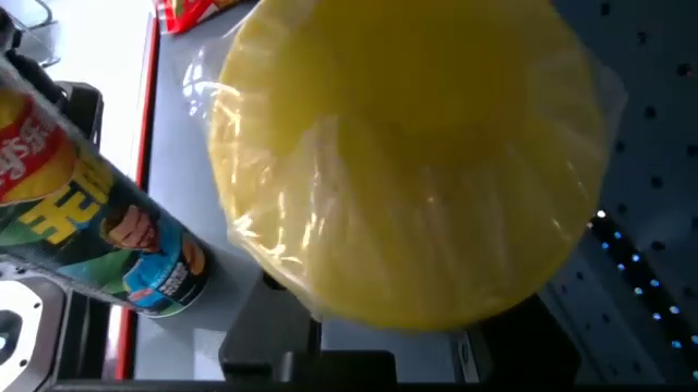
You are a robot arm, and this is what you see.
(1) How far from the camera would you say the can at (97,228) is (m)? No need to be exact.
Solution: Approximately 0.17 m
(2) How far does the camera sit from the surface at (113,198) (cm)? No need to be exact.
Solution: Approximately 18 cm
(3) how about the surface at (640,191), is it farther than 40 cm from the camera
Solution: No
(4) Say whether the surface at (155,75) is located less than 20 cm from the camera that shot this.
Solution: No
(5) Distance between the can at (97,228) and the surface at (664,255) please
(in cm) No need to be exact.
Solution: Approximately 29 cm
